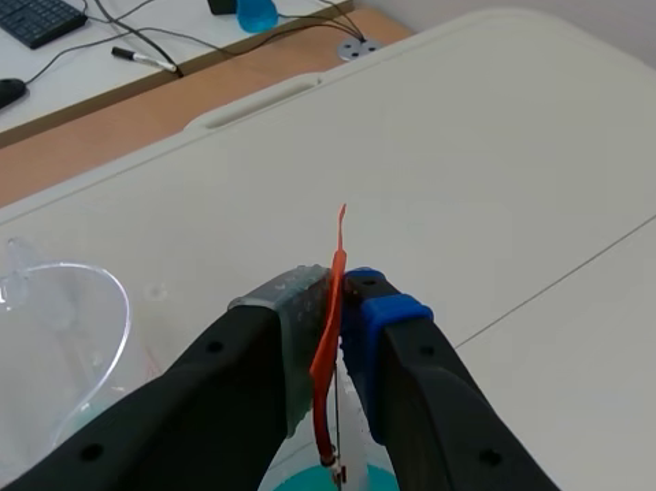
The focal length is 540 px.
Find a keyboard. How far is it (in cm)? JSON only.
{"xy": [19, 6], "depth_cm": 96.4}
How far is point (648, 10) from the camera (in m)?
0.546
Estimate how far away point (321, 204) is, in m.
0.357
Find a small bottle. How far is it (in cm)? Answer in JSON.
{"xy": [258, 12], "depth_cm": 88.5}
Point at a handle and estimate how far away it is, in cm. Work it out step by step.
Pixel: (300, 84)
Endpoints: (188, 129), (319, 76)
Apparent span = sqrt((319 - 188)**2 + (129 - 76)**2) = 141 px
True span ~ 11.7 cm
Distance from the camera = focal length * true span / apparent span = 540 * 11.7 / 141 = 44.8 cm
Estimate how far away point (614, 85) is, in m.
0.418
